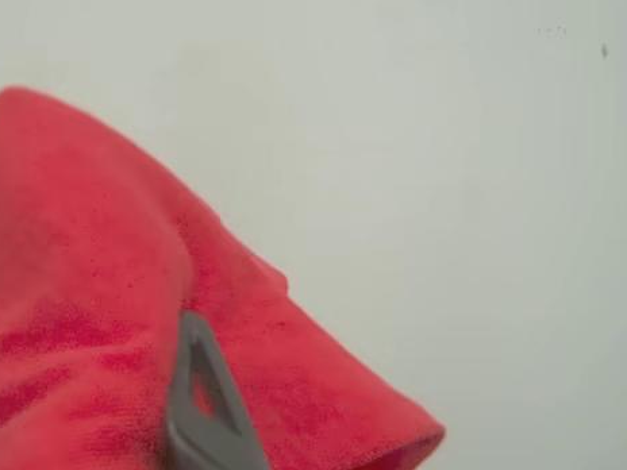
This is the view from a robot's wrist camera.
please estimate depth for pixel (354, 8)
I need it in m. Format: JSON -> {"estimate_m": 0.538}
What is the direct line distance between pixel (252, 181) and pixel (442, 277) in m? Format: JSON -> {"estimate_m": 0.179}
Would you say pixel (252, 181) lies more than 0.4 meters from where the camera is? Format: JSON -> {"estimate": true}
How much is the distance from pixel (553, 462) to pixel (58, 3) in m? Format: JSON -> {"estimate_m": 0.593}
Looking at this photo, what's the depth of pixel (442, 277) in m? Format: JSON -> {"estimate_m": 0.583}
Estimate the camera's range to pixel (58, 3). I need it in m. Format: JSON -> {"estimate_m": 0.577}
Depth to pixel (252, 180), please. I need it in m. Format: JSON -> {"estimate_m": 0.588}
